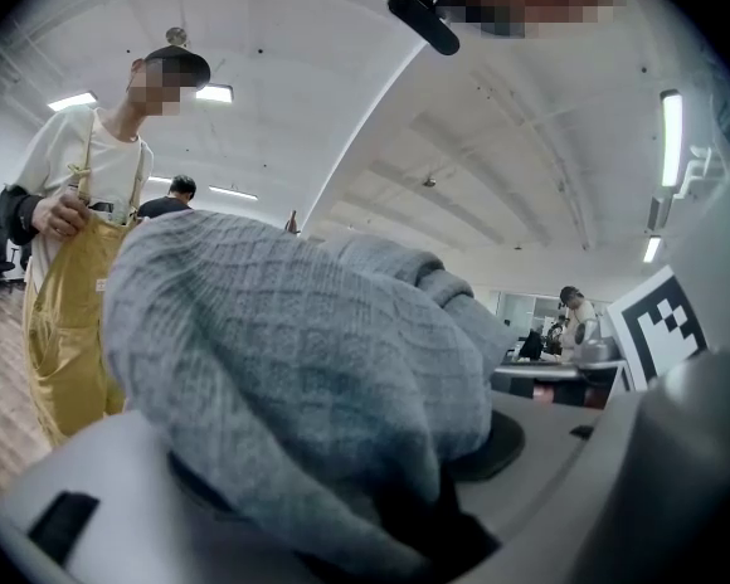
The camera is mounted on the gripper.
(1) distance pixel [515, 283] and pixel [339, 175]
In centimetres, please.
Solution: About 630.4 centimetres
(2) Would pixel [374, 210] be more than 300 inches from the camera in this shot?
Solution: No
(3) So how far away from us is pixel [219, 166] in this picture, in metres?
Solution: About 3.239 metres
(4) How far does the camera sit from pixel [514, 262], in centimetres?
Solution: About 504.4 centimetres
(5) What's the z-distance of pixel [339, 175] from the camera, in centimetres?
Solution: About 144.1 centimetres
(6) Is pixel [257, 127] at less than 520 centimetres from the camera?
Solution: Yes
